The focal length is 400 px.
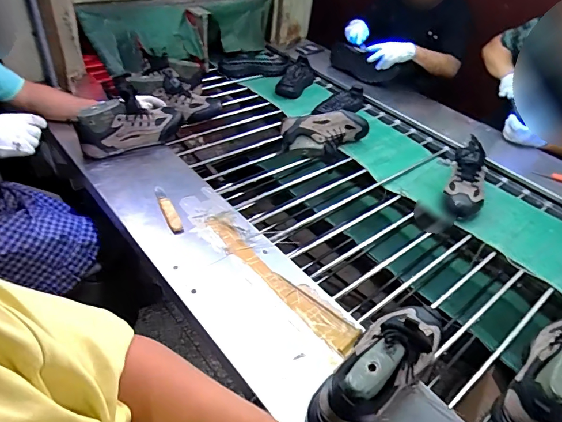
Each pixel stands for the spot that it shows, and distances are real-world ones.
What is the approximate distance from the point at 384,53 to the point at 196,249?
107.8 centimetres

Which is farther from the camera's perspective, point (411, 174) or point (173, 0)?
point (173, 0)

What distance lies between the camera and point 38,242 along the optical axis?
36.48 inches

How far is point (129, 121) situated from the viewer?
3.474ft

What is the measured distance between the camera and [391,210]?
1424mm

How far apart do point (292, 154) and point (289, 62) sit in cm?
65.2

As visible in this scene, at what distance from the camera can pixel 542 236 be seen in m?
1.05

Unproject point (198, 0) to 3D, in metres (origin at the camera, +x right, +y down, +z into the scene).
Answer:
(-0.326, -0.831, 1.561)

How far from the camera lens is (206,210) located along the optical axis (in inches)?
36.86

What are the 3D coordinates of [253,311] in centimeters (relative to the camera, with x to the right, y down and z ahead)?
(-5.2, 19.0, 74.7)

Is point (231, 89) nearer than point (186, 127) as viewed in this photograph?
No

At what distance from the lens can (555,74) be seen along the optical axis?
138.4 centimetres

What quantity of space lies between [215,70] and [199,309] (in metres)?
1.14

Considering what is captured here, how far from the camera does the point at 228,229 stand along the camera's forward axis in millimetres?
895

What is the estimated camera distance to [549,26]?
1.37 metres

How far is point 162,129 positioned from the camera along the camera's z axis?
43.82 inches

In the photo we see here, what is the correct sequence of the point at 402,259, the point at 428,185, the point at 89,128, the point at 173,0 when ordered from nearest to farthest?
the point at 89,128 < the point at 428,185 < the point at 402,259 < the point at 173,0

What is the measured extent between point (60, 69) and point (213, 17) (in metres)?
0.60

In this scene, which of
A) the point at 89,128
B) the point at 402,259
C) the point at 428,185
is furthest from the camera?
the point at 402,259

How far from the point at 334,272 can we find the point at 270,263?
536 millimetres

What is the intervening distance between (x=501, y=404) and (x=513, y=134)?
92.5cm

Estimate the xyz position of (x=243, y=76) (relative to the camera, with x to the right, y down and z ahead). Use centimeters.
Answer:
(-15.0, -54.1, 159.7)

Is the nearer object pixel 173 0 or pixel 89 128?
pixel 89 128
